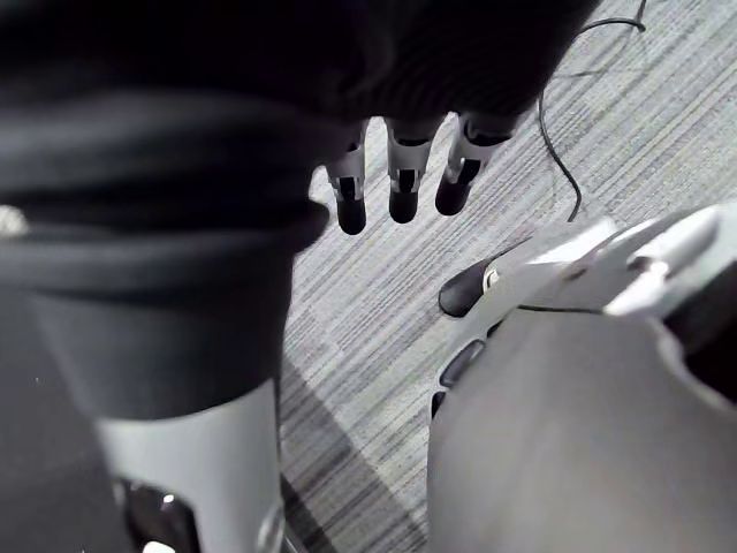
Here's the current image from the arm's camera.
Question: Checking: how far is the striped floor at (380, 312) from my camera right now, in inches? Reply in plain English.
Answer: Seen from the camera, the striped floor at (380, 312) lies at a depth of 25.3 inches.

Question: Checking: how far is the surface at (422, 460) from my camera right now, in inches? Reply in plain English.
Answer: Seen from the camera, the surface at (422, 460) lies at a depth of 24.0 inches.

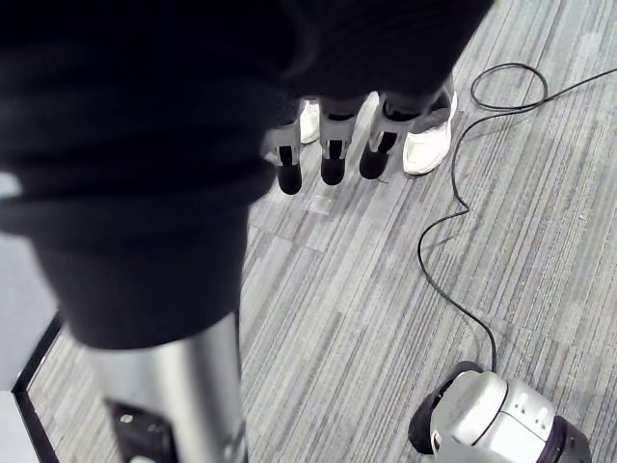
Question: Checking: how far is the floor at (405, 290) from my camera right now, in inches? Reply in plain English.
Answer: Seen from the camera, the floor at (405, 290) lies at a depth of 27.0 inches.

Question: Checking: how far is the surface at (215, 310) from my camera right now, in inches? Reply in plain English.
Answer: Seen from the camera, the surface at (215, 310) lies at a depth of 3.6 inches.

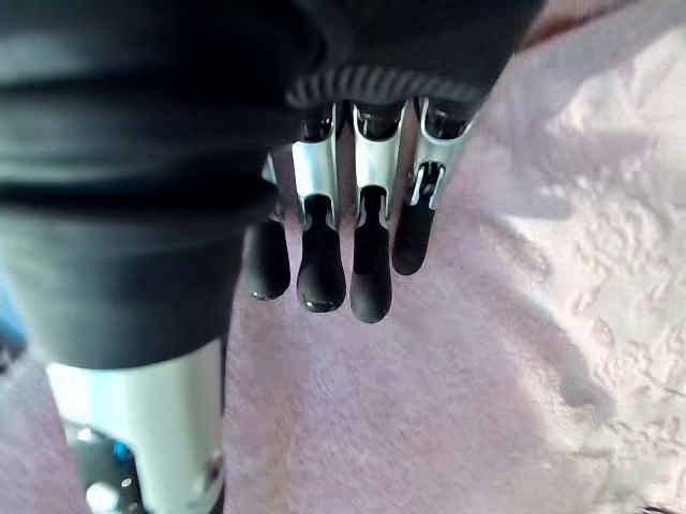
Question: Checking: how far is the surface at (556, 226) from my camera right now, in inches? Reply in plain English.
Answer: Seen from the camera, the surface at (556, 226) lies at a depth of 6.0 inches.

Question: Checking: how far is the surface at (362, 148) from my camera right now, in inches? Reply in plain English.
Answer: Seen from the camera, the surface at (362, 148) lies at a depth of 4.8 inches.

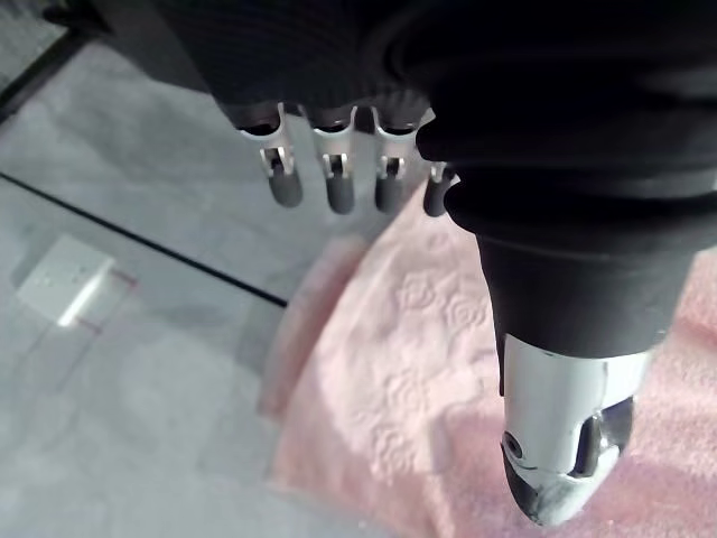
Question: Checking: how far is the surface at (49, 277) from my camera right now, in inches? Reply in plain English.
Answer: Seen from the camera, the surface at (49, 277) lies at a depth of 15.0 inches.

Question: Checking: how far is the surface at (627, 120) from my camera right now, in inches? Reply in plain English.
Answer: Seen from the camera, the surface at (627, 120) lies at a depth of 1.6 inches.

